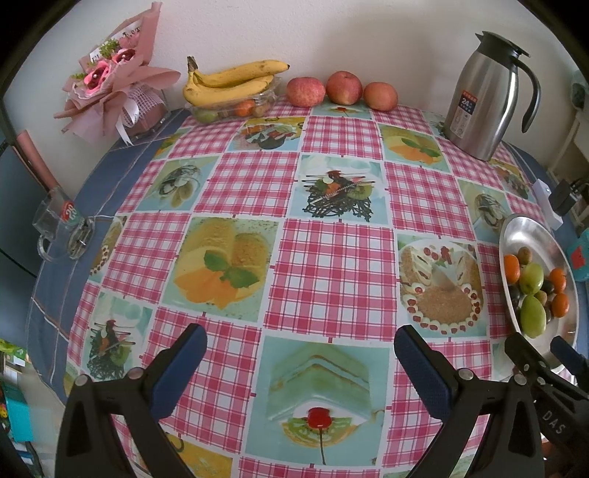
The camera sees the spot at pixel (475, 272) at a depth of 210 mm.
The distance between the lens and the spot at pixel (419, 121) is 366 mm.
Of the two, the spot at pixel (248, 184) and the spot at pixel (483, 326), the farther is the spot at pixel (248, 184).
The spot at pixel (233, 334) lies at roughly 196 mm from the camera.
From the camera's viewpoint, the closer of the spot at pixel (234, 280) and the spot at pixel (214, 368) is the spot at pixel (214, 368).
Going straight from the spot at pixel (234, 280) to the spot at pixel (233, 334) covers 55 mm.
